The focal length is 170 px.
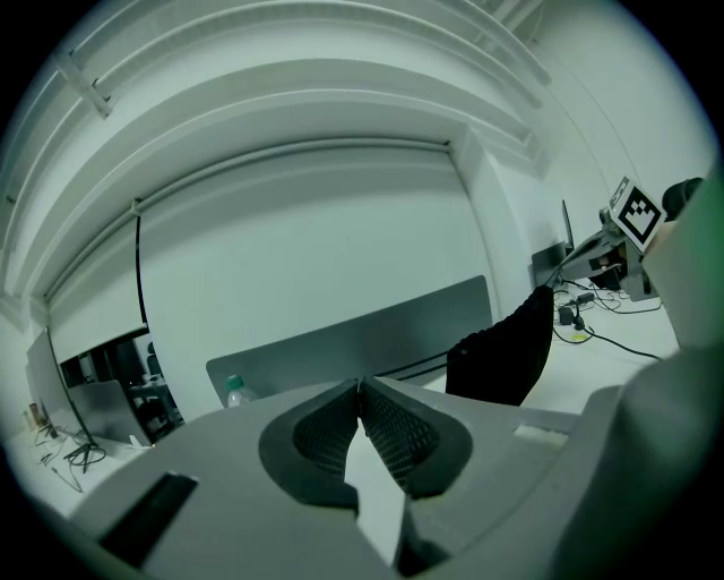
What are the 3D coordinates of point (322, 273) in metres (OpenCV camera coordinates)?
(-0.144, -0.068, 0.625)

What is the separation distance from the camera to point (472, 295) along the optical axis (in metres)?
0.464

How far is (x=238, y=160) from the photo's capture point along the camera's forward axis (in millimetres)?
527

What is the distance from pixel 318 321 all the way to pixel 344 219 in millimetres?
411

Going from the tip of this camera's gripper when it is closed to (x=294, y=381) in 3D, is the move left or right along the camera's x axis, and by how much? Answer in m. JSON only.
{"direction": "left", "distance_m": 0.155}

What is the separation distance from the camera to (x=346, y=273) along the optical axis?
2.119 feet

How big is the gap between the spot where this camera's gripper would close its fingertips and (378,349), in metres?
0.289

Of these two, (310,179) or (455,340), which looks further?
(310,179)

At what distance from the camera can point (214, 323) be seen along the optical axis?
521 mm

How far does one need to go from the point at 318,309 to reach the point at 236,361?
1.116ft

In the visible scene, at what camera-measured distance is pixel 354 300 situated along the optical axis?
0.649 m

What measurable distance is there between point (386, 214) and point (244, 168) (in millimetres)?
658

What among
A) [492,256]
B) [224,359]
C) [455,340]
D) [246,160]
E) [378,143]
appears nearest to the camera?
[224,359]

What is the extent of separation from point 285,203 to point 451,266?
0.787 m

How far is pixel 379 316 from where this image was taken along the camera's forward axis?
38.8 centimetres

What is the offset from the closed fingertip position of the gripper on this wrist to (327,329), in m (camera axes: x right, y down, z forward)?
(-0.082, 0.027, 0.248)

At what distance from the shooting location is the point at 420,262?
72.3cm

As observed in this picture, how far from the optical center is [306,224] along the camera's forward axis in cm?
61.6

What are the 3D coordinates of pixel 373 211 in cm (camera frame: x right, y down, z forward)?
(5.1, -34.1, 68.3)

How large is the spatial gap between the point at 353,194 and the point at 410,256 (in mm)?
359

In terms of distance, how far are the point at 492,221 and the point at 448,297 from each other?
27.15 inches

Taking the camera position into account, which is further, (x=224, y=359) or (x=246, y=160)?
(x=246, y=160)

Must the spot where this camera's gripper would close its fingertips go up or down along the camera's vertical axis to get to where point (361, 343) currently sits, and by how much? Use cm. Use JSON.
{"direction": "down", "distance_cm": 6.4}

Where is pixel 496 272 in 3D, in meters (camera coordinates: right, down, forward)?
(0.758, -0.110, 0.820)

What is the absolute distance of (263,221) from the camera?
0.577 m

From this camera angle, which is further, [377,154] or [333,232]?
[377,154]

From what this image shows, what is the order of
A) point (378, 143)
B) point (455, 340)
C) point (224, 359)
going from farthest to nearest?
point (378, 143)
point (455, 340)
point (224, 359)
